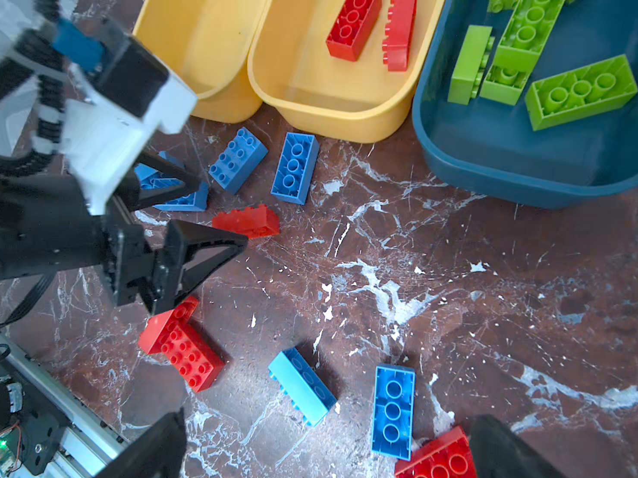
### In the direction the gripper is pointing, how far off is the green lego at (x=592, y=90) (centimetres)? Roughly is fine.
20

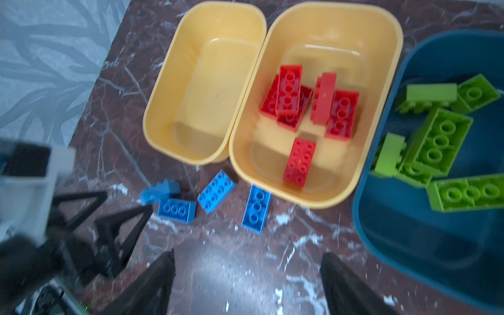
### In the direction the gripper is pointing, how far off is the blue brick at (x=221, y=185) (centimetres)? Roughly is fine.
18

